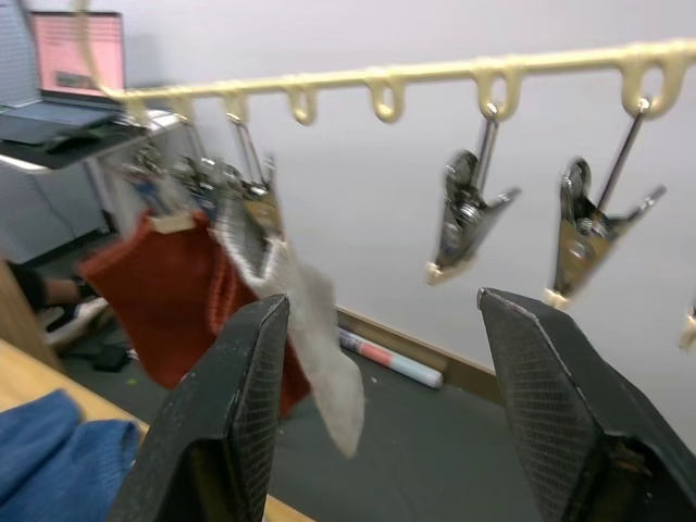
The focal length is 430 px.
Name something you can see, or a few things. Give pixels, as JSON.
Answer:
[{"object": "hanging grey sock", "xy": [312, 326]}]

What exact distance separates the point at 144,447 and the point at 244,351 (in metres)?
0.020

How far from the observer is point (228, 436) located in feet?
0.197

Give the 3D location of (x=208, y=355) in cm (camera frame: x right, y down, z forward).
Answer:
(-2.5, 1.7, 7.4)

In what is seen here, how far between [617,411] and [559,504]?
0.019m

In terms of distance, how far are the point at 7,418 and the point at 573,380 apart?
18.15 inches

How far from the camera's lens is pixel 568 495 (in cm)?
6.5

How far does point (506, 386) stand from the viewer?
0.089 metres

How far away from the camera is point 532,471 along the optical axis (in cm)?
7.5

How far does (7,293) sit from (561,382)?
24.24 inches

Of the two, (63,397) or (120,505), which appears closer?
(120,505)

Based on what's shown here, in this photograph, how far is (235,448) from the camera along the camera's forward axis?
6.2 centimetres

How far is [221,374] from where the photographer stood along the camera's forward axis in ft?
0.227

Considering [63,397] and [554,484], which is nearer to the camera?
[554,484]

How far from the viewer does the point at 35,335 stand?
21.89 inches

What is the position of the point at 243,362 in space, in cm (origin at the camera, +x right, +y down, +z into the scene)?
(-1.7, 1.7, 7.0)

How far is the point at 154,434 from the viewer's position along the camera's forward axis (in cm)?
6.1
